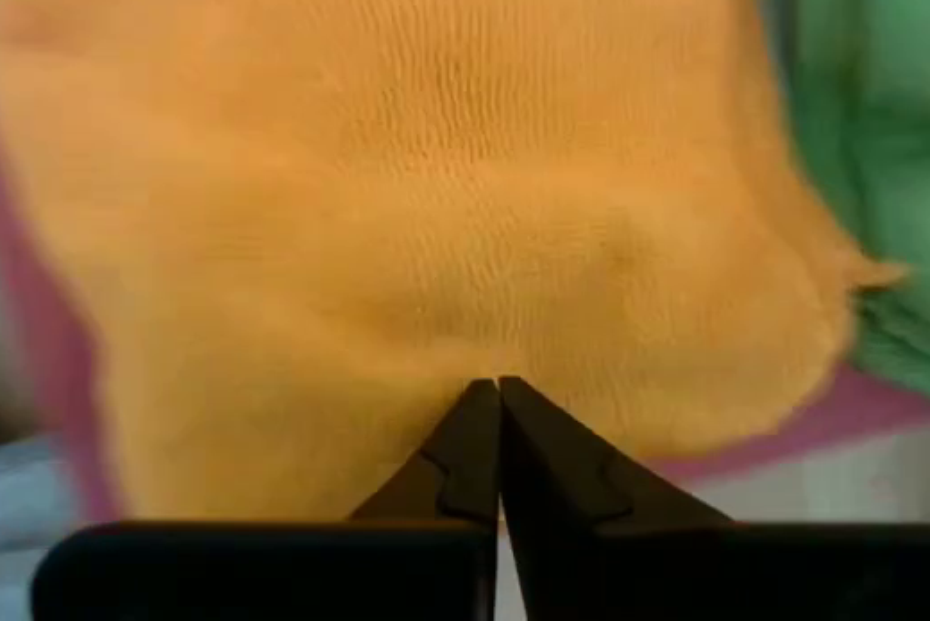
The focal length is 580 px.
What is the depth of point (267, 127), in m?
0.108
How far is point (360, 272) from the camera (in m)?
0.105
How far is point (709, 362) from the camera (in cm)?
11.2
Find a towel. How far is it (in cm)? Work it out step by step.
Location: (388, 188)
Opposite edges: (40, 247), (855, 247)
Size in the image = 855 - 40 = 815 px
Real size ≈ 16.2 cm
Depth = focal length × real size / size in the image = 580 × 16.2 / 815 = 11.5 cm
